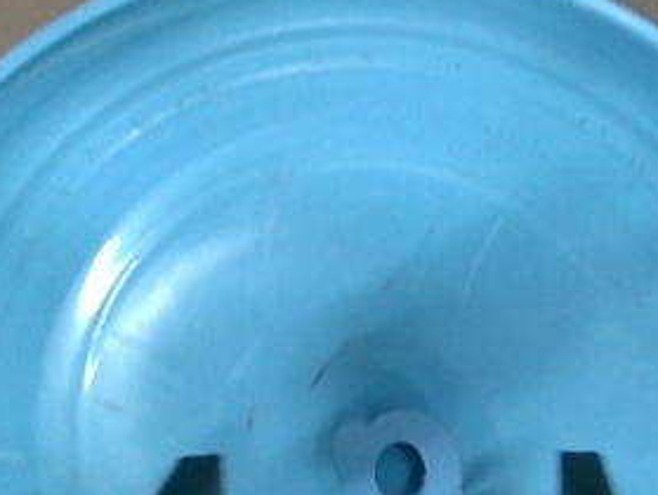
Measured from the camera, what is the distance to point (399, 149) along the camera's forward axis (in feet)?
0.57

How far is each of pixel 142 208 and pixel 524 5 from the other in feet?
0.27

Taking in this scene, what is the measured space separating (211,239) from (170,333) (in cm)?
2.1

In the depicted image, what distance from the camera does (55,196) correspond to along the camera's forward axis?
0.18 metres

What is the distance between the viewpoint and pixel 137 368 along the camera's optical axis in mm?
189

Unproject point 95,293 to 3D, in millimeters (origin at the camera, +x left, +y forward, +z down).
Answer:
(45, 187, 8)

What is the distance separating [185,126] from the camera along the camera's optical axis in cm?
17.5

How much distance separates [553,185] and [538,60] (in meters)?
0.03

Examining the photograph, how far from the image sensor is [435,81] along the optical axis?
0.546ft

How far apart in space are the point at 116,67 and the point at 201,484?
0.07 m

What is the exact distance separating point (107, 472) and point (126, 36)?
8.7 centimetres

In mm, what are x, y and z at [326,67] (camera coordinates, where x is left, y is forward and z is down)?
(0, 168, -33)

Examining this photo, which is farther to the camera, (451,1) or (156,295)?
(156,295)

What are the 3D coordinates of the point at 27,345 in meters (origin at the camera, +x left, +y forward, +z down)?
(0.058, 0.189, 0.018)

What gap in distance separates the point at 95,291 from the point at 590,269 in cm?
9.6

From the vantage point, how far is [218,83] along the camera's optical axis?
17.1cm

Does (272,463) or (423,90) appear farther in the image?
(272,463)

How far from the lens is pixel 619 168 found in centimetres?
16.5

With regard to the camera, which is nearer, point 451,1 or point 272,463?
point 451,1

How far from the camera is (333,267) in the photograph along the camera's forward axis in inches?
7.13

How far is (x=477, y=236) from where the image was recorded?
0.17m
